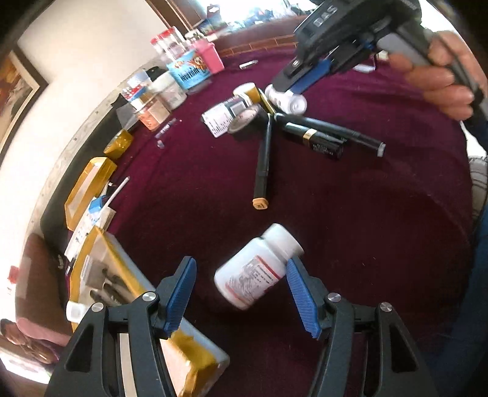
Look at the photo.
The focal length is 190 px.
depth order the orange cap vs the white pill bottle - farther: orange cap
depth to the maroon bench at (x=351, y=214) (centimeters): 13.6
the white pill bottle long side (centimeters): 6.1
